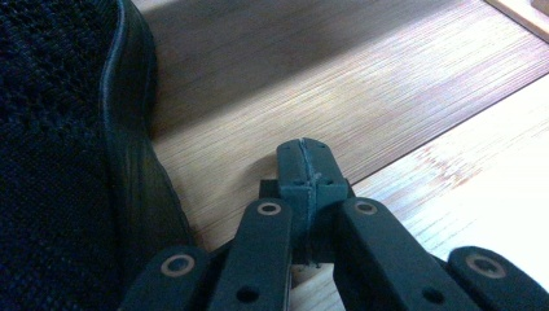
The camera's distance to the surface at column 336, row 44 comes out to 5.8 in.
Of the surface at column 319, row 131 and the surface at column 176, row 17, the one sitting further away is the surface at column 176, row 17.
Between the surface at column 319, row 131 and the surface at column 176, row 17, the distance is 4.5 in.
